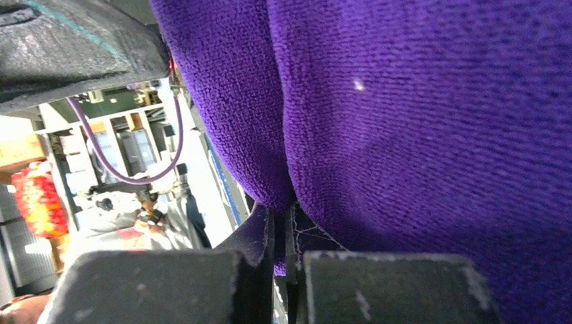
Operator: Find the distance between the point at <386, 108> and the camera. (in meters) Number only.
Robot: 0.073
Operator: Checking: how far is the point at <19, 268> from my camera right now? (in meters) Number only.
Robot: 2.727
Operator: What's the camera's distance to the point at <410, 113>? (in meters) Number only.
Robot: 0.068
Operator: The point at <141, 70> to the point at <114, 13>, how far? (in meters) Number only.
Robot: 0.017
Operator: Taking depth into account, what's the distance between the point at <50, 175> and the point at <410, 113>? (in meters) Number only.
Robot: 3.642
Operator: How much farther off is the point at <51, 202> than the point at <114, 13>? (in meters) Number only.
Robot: 2.696
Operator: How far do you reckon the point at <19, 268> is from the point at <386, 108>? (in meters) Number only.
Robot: 3.799
